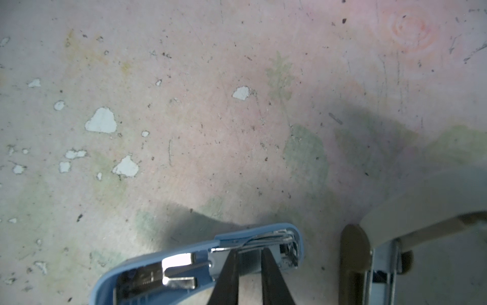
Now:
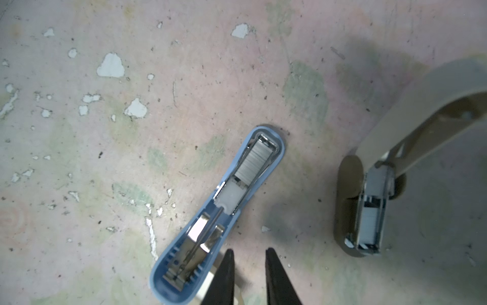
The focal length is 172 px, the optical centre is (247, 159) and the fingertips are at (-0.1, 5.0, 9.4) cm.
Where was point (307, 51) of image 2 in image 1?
[306, 115]
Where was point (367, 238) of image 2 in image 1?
out of view
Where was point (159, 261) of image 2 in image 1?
out of view
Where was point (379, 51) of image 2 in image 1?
[374, 118]
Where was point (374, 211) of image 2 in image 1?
[381, 287]
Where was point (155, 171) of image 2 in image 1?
[143, 236]
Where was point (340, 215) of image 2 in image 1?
[346, 287]
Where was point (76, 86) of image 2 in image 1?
[59, 140]
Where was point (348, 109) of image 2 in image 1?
[348, 173]
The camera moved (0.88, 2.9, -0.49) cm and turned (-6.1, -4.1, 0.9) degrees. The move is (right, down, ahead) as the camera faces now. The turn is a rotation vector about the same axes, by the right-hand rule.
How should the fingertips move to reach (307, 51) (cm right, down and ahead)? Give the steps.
Match in image 1: (306, 115)
Lens distortion: small, but non-square pixels can throw off triangulation
Estimated depth ≈ 12.4 cm
Right of the camera ≈ 4.3 cm
Down from the camera ≈ -7.3 cm
From the fingertips = (right, down, depth) - fingertips = (4.3, -7.3, 12.4) - (-0.1, 5.0, 9.4) = (4.4, -12.3, 3.0) cm
Between the fingers? no
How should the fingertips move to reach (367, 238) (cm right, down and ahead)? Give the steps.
Match in image 1: out of view, so can't triangulate
Estimated depth ≈ 11.3 cm
Right of the camera ≈ 7.9 cm
Down from the camera ≈ 4.9 cm
From the fingertips = (right, down, depth) - fingertips = (7.9, 4.9, 11.3) - (-0.1, 5.0, 9.4) = (8.0, -0.1, 1.9) cm
Between the fingers? no
